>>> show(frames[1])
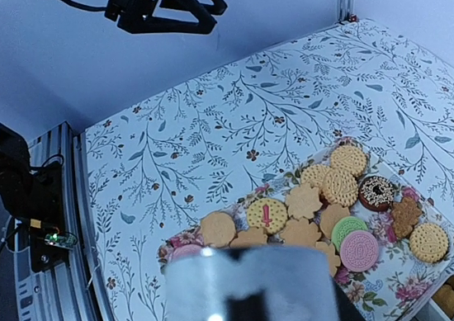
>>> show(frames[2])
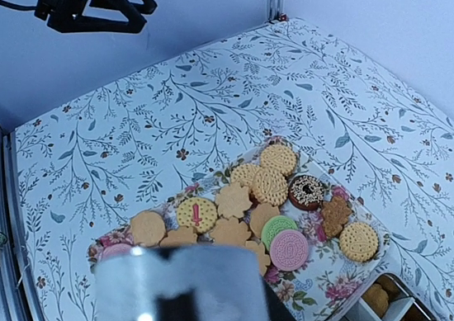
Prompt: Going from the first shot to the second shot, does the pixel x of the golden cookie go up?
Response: no

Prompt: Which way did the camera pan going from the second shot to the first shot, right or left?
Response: left

